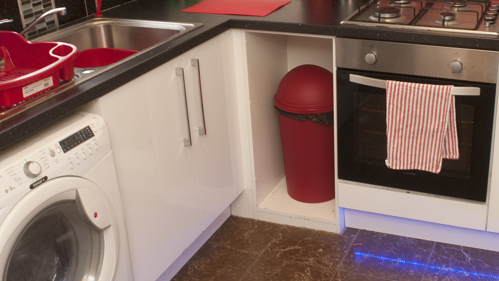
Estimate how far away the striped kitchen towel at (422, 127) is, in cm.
232.2
